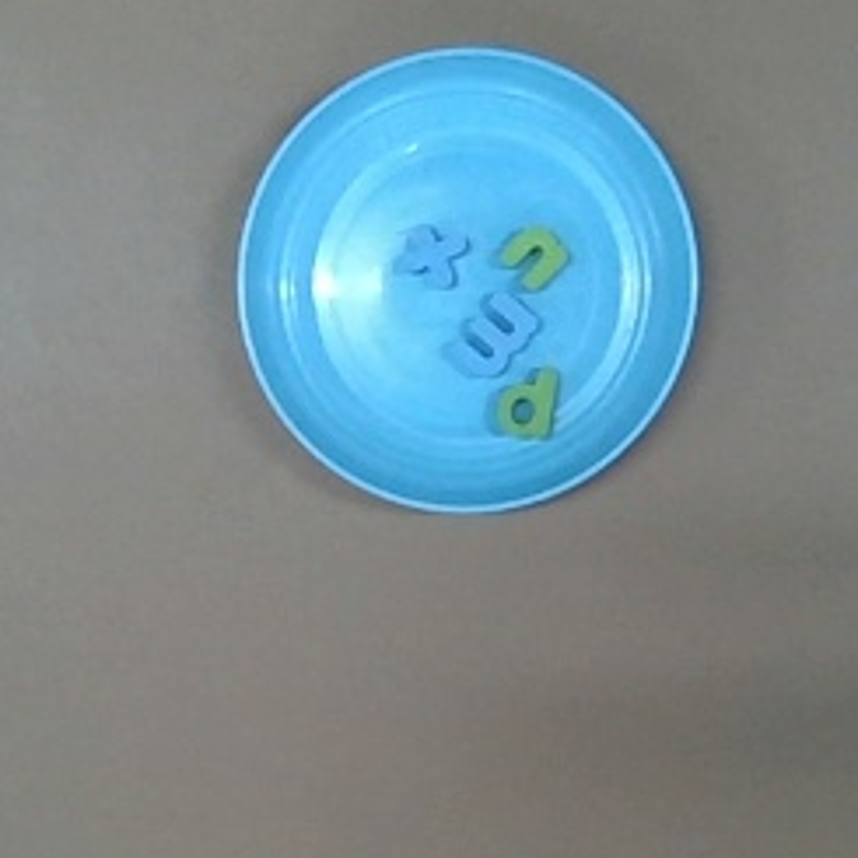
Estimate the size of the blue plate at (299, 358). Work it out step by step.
Actual size ≈ 20.0 cm
Edges: (469, 50), (469, 513)
Apparent size = 513 - 50 = 463 px
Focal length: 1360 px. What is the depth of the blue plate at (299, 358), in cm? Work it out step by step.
Distance from the camera = focal length * actual size / apparent size = 1360 * 20.0 / 463 = 58.7 cm
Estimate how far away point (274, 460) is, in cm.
62.5
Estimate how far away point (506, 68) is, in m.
0.583
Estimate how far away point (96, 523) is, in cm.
63.2
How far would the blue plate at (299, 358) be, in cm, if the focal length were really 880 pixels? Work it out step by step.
Distance from the camera = focal length * actual size / apparent size = 880 * 20.0 / 463 = 38.0 cm
